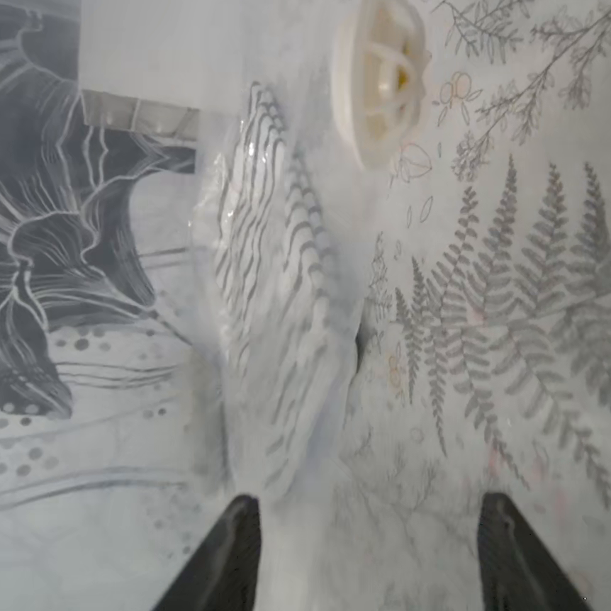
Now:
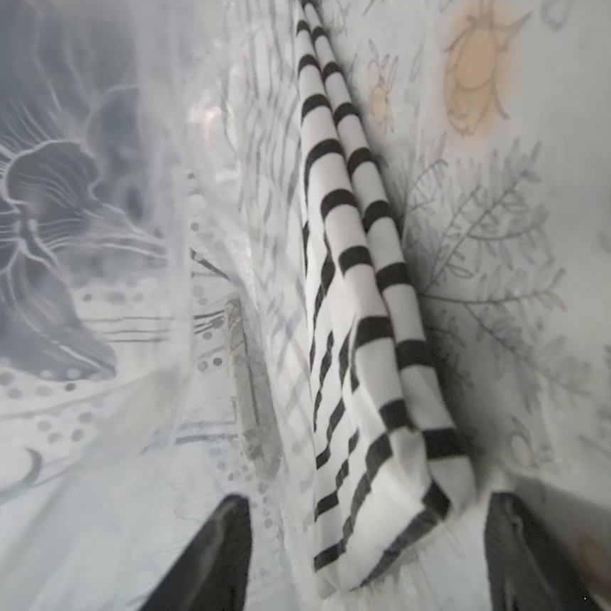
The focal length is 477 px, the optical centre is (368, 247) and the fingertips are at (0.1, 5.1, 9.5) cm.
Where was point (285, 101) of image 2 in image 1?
[279, 209]
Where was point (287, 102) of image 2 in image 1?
[281, 210]
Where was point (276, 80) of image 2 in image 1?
[273, 197]
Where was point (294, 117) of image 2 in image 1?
[287, 213]
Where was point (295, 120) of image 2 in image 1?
[287, 215]
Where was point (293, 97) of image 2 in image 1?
[285, 208]
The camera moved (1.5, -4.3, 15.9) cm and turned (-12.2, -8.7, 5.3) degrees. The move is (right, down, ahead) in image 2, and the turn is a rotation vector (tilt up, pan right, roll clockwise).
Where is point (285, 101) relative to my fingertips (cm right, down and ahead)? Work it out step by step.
Match in image 1: (279, 209)
Lens distortion: small
Corrected for the turn = (279, 209) rotated by (12.2, 8.7, -5.3) degrees = (343, 110)
Disparity in x = 343 − 285 = 58 px
Pixels from centre = 343 − 368 = -25 px
Depth = (focal length × move right − pixels from centre × move ahead) ÷ disparity = (477 × 1.5 − (-25) × 15.9) ÷ 58 = (715.5 − (-397.5)) ÷ 58 = 1113 ÷ 58 = 19.2 cm
Right of the camera ≈ -3.3 cm
Down from the camera ≈ -5.5 cm
Offset = (right, down, depth) − fingertips = (-3.3, -5.5, 19.2) − (0.1, 5.1, 9.5) = (-3.4, -10.6, 9.7) cm
If I closed now, would that point be between the fingertips? no
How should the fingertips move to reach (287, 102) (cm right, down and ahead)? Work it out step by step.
Match in image 1: (281, 210)
Lens distortion: small
Corrected for the turn = (281, 210) rotated by (12.2, 8.7, -5.3) degrees = (345, 111)
Disparity in x = 345 − 287 = 58 px
Pixels from centre = 345 − 368 = -23 px
Depth = (focal length × move right − pixels from centre × move ahead) ÷ disparity = (477 × 1.5 − (-23) × 15.9) ÷ 58 = (715.5 − (-365.7)) ÷ 58 = 1081.2 ÷ 58 = 18.6 cm
Right of the camera ≈ -3.2 cm
Down from the camera ≈ -5.3 cm
Offset = (right, down, depth) − fingertips = (-3.2, -5.3, 18.6) − (0.1, 5.1, 9.5) = (-3.3, -10.4, 9.1) cm
If I closed now, would that point be between the fingertips? no
